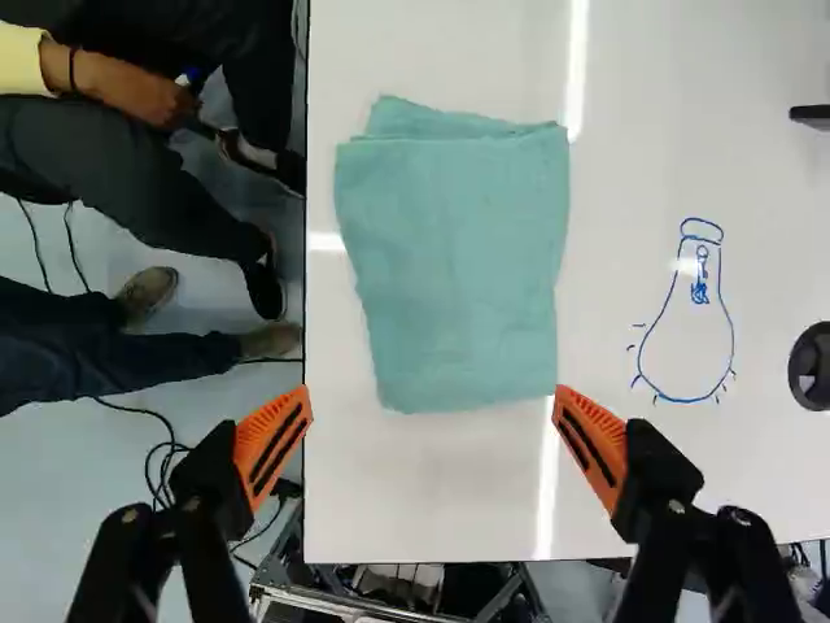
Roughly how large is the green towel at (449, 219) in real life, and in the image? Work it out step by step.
Real span ≈ 24.3 cm
Edge pixels: (436, 410), (457, 114)
Span in the image = √((457 − 436)² + (410 − 114)²) = 297 px
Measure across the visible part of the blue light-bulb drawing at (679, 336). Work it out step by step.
Real span ≈ 13.9 cm
Edge pixels: (677, 251), (682, 403)
Span in the image = √((682 − 677)² + (403 − 251)²) = 152 px
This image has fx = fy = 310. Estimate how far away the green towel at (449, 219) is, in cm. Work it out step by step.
Distance = focal length × real span ÷ span in the image = 310 × 24.3 ÷ 297 = 25.4 cm
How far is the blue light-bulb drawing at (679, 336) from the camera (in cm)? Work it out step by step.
Distance = focal length × real span ÷ span in the image = 310 × 13.9 ÷ 152 = 28.3 cm
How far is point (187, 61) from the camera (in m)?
0.487
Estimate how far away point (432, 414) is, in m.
0.269
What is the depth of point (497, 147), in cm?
24.9
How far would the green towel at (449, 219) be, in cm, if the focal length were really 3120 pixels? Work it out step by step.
Distance = focal length × real span ÷ span in the image = 3120 × 24.3 ÷ 297 = 255.3 cm
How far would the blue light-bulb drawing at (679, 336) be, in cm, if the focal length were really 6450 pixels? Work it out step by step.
Distance = focal length × real span ÷ span in the image = 6450 × 13.9 ÷ 152 = 589.8 cm
